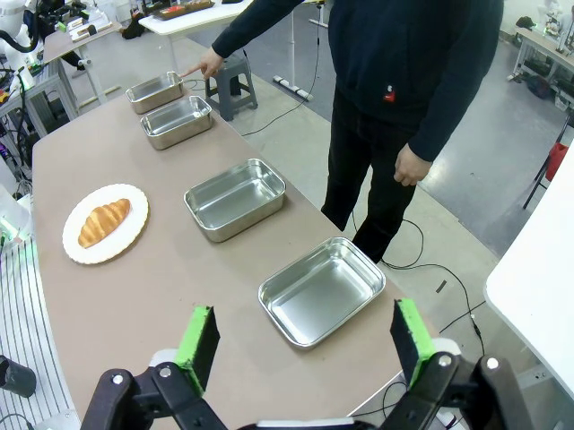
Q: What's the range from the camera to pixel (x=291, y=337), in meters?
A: 0.489 m
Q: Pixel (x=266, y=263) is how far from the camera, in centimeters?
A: 58.4 cm
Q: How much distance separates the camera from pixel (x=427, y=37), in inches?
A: 21.2 in
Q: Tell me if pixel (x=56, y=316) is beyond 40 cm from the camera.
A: yes
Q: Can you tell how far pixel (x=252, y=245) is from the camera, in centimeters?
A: 60.9 cm
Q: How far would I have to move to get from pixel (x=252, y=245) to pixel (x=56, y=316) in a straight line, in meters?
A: 0.434 m
